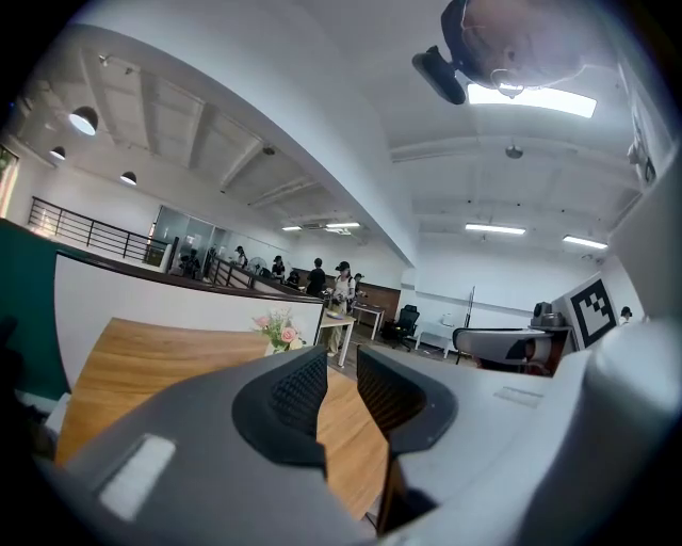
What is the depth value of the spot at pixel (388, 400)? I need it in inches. approx. 2.8in
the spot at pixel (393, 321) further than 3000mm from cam yes
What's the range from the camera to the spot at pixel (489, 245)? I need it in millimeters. approx. 3501mm
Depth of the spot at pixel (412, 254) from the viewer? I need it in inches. approx. 153.1in
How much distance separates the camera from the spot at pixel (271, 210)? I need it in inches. approx. 226.9in
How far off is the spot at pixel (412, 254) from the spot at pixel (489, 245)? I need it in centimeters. approx. 229.1cm
